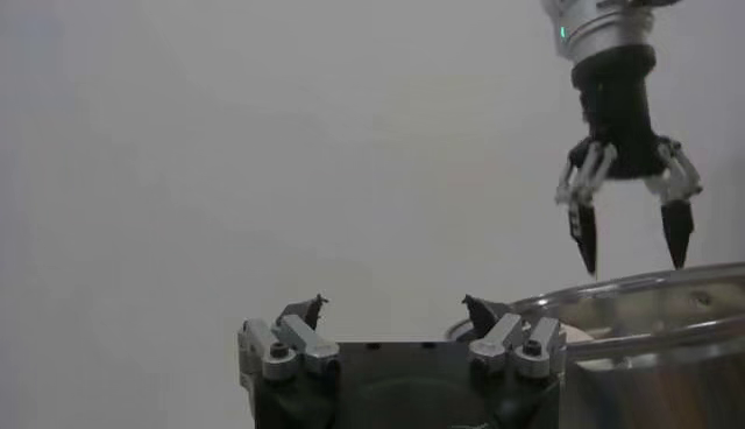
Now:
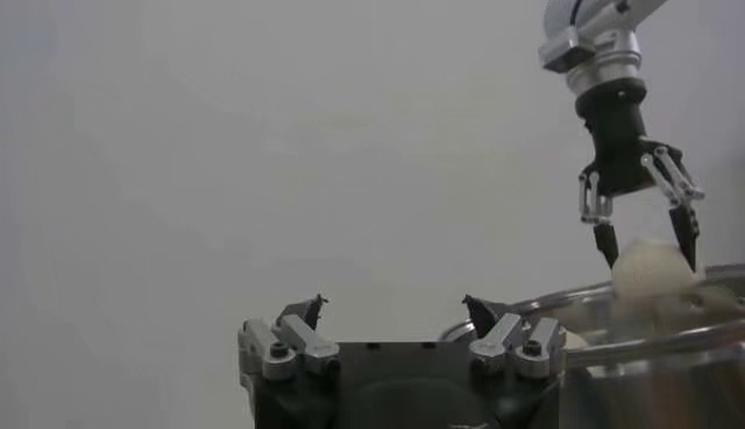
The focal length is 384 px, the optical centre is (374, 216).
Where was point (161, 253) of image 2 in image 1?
[164, 251]
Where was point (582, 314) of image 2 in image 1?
[586, 312]
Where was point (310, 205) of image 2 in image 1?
[313, 204]
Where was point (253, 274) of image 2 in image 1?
[255, 272]
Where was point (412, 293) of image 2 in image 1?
[415, 292]
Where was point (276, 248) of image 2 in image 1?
[279, 247]
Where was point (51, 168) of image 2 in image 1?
[55, 165]
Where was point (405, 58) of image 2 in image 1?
[408, 58]
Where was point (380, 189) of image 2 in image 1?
[382, 188]
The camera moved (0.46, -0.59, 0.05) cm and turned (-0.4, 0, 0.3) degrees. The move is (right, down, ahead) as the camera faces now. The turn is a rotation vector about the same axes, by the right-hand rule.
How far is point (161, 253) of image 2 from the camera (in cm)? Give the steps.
In image 1: (164, 251)
Lens distortion: small
Without the rotation = (164, 251) rotated by (0.4, 0, -0.3) degrees = (164, 249)
Parallax in y = 249 − 253 = -4 px, too small to triangulate
Estimated depth ≈ 64.0 cm
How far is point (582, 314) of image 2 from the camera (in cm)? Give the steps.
In image 1: (586, 312)
Lens distortion: small
Without the rotation = (586, 312) rotated by (0.4, 0, -0.3) degrees = (586, 308)
Parallax in y = 308 − 314 = -6 px, too small to triangulate
Estimated depth ≈ 44.0 cm
